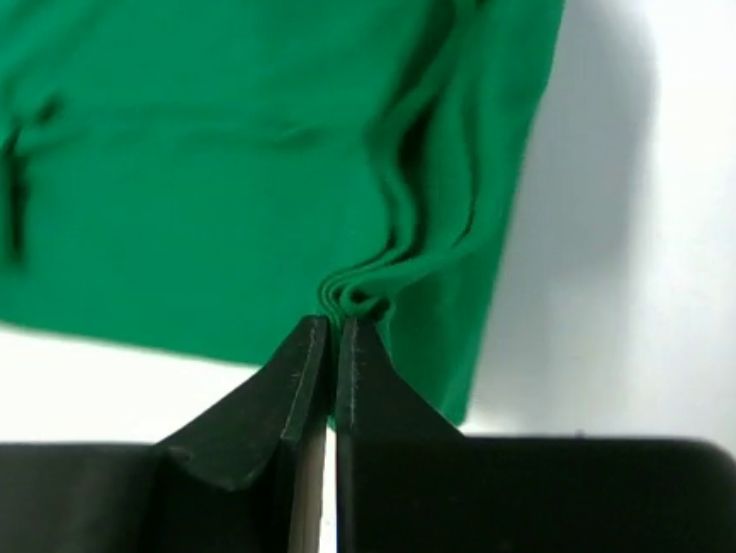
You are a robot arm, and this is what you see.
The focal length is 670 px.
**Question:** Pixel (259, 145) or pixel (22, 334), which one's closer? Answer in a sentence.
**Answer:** Between pixel (259, 145) and pixel (22, 334), the nearer to the camera turns out to be pixel (259, 145).

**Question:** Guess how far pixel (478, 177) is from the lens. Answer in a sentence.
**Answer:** Pixel (478, 177) is at a depth of 0.199 meters.

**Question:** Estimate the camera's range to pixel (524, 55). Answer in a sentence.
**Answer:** The z-distance from the camera to pixel (524, 55) is 0.195 meters.

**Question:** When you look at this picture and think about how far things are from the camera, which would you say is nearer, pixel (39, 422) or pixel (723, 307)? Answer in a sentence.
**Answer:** Out of pixel (39, 422) and pixel (723, 307), closest to the camera is pixel (723, 307).

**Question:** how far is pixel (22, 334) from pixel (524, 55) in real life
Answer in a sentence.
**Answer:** The distance separating pixel (524, 55) and pixel (22, 334) is roughly 0.323 meters.

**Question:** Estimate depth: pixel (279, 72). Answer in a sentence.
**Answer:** The image puts pixel (279, 72) at a depth of 0.285 meters.

